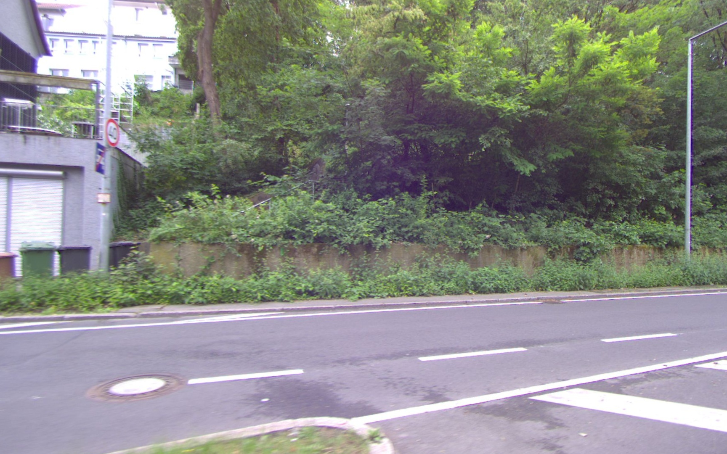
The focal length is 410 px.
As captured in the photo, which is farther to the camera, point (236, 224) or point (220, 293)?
point (236, 224)

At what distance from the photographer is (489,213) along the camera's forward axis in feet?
44.8

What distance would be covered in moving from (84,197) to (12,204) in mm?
1764

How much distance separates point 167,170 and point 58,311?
939 cm

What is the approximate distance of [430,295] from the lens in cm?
961

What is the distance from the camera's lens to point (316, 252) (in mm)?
10274

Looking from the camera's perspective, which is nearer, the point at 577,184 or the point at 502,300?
the point at 502,300

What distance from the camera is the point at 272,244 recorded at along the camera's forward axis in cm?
991

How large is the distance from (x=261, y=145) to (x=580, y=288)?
38.1 ft

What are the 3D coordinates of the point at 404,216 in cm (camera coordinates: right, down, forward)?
(116, -27, 1156)

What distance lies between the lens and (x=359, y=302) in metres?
8.71

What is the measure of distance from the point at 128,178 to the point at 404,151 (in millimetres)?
9613

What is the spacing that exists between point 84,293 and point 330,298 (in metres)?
4.79

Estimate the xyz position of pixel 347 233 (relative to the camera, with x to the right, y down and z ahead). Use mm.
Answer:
(-412, 160, 10749)

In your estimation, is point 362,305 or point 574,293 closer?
point 362,305

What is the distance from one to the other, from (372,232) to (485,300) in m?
3.62

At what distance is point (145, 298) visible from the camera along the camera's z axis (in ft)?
28.2

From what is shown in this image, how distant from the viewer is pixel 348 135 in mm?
11840

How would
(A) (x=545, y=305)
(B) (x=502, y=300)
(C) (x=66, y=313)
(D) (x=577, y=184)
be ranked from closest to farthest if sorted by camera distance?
(C) (x=66, y=313), (A) (x=545, y=305), (B) (x=502, y=300), (D) (x=577, y=184)

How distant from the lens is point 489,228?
41.2ft

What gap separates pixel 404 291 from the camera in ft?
32.7

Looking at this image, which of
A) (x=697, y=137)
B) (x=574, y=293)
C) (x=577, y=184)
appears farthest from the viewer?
(x=697, y=137)

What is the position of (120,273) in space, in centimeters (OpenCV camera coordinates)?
(-501, 92, 872)
